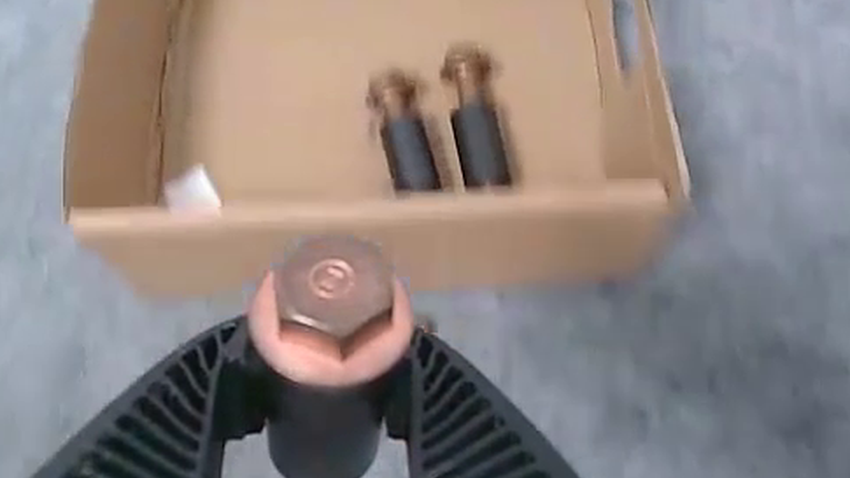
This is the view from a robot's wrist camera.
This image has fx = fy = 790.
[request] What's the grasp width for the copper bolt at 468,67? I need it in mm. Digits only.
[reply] 20
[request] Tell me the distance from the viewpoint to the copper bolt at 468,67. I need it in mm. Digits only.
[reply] 317
